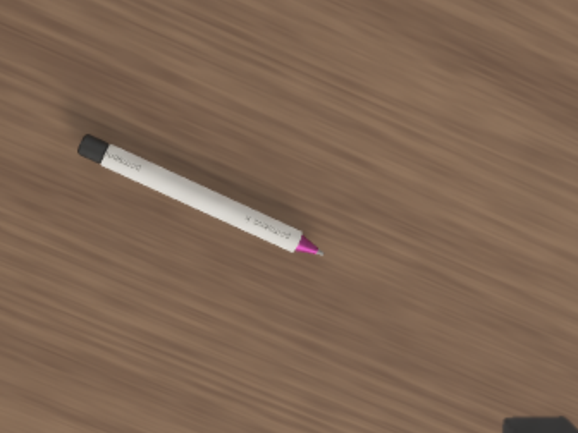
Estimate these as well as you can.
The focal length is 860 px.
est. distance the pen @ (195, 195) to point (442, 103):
4.0 inches
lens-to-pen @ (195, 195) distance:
12.7 inches
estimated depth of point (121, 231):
13.1 inches
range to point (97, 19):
12.4 inches
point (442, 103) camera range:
13.1 inches
